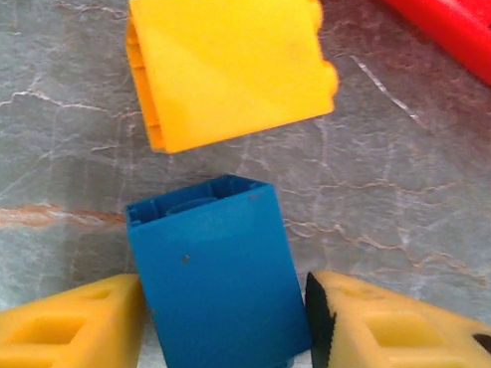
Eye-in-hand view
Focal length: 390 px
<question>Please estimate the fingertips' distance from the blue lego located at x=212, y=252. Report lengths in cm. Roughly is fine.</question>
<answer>2 centimetres.</answer>
